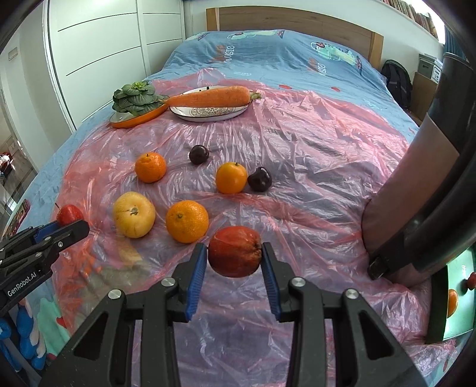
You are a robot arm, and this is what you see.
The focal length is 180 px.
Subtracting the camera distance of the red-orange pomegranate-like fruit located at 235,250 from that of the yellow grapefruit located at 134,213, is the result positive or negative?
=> Positive
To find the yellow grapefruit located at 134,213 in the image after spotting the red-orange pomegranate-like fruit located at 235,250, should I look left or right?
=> Left
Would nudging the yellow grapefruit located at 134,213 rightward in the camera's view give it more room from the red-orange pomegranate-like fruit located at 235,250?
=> No
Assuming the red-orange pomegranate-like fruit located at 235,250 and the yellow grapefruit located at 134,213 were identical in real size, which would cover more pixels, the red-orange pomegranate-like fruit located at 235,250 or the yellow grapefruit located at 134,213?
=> The red-orange pomegranate-like fruit
